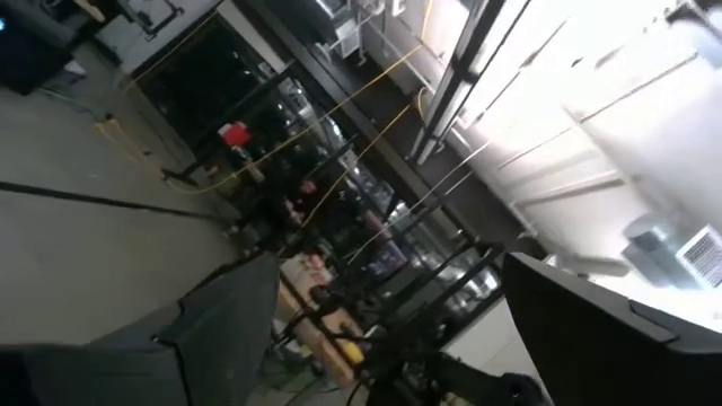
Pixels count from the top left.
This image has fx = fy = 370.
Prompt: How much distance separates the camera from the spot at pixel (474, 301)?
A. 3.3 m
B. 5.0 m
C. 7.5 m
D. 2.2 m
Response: B

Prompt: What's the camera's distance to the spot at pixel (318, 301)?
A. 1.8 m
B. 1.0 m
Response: A

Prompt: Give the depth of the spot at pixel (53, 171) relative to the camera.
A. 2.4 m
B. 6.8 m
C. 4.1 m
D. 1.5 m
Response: A

